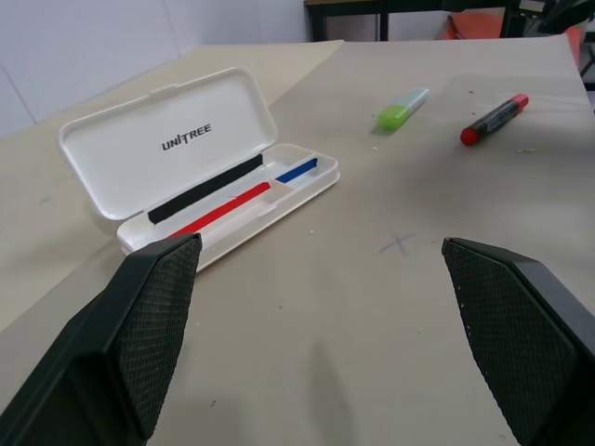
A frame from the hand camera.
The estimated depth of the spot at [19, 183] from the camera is 428 mm.
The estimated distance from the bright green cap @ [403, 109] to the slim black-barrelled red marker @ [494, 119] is 98 mm.
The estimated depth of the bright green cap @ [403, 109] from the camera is 422 mm.
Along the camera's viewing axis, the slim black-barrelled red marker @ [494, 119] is 365 mm out.
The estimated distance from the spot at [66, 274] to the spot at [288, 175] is 200 mm.
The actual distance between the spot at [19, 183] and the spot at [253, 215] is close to 316 mm.
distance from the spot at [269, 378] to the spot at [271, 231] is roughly 124 mm
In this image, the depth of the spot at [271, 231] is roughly 293 mm.
